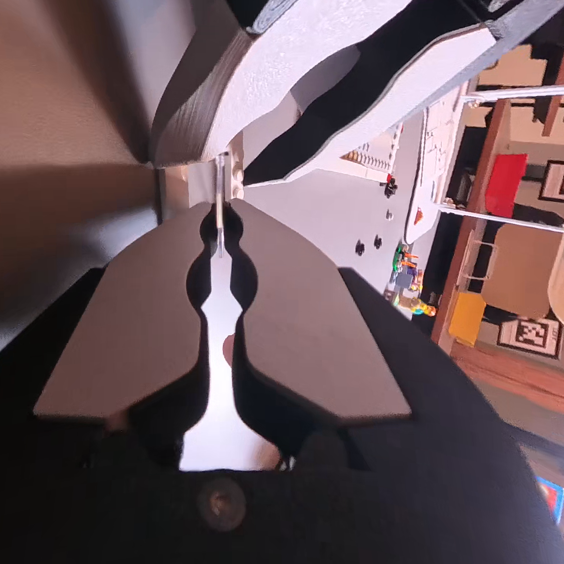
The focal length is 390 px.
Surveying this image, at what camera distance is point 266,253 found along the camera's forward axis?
0.333 ft

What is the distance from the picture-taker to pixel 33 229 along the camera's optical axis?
9.2cm

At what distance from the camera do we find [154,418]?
0.069 m

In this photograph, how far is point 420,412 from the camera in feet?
0.236

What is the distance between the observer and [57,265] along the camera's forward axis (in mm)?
101

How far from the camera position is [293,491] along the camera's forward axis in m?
0.056

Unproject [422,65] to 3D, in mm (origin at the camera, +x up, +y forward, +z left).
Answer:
(64, 115, -40)

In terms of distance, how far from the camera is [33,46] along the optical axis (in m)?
0.077

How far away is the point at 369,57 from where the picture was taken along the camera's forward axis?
0.118 m

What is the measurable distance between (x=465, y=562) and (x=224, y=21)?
0.097 meters

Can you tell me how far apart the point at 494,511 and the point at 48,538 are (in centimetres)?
5.8

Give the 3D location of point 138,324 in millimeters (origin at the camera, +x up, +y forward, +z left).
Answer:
(-8, 78, 30)

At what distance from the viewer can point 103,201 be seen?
0.352 feet

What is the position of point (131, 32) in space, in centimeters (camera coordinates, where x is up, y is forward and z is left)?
(7.1, 9.7, 4.3)

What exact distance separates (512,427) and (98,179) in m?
1.667
